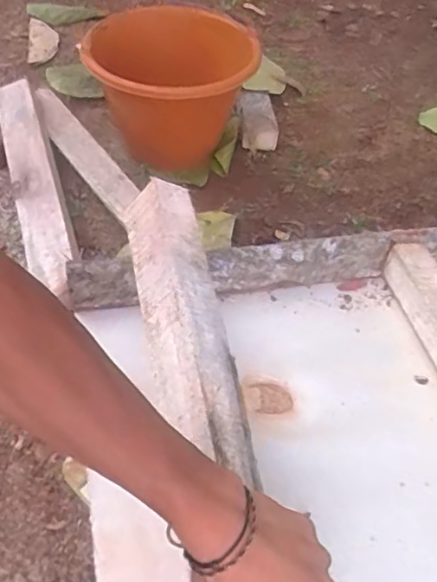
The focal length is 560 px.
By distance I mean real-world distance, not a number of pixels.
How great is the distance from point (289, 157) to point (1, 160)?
0.459 m

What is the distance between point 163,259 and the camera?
0.492 meters

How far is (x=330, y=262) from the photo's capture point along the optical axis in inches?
26.67

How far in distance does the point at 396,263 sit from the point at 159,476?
17.85 inches

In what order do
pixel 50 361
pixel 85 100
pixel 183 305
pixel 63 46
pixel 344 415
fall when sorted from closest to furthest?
pixel 50 361 < pixel 183 305 < pixel 344 415 < pixel 85 100 < pixel 63 46

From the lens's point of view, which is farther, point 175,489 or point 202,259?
point 202,259

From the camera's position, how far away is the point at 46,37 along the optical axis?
41.65 inches

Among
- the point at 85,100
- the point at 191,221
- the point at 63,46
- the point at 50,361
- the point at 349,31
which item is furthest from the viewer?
the point at 349,31

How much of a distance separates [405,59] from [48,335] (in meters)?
1.078

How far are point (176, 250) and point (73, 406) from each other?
21.3cm

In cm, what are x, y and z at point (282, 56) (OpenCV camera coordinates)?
(13.1, -48.3, 112.0)

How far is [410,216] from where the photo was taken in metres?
0.868

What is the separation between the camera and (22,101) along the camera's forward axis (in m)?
0.832

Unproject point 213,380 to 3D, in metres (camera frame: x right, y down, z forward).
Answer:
(-0.005, 0.069, 0.438)

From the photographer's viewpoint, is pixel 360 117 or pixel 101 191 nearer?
pixel 101 191

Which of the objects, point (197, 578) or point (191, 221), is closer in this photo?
point (197, 578)

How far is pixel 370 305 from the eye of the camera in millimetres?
690

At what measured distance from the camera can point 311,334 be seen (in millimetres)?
651

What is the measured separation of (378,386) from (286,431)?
0.119 m

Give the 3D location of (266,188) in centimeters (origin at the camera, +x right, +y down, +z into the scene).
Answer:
(7.3, -16.0, 85.8)

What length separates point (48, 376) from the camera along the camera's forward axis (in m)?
0.295

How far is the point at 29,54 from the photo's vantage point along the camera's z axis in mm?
1028

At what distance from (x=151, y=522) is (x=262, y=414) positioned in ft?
0.499
